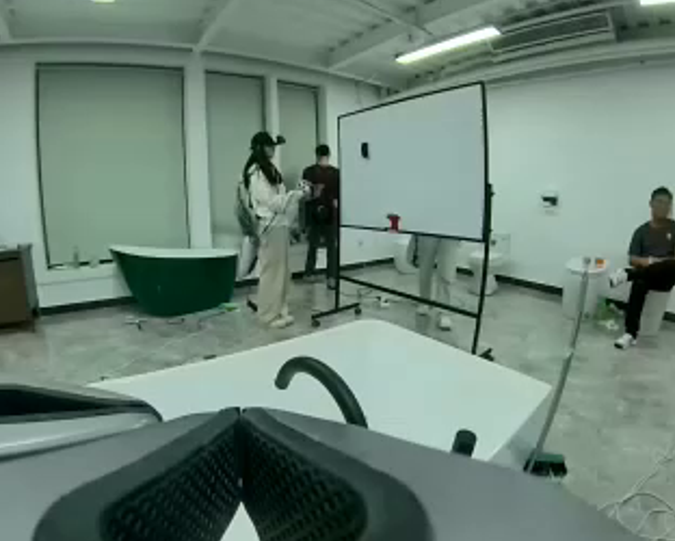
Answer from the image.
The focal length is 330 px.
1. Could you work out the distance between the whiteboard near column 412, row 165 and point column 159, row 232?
331 cm
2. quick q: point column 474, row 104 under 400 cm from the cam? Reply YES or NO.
YES
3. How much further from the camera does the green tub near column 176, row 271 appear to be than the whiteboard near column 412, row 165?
49 cm
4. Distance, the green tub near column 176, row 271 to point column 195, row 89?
266 cm
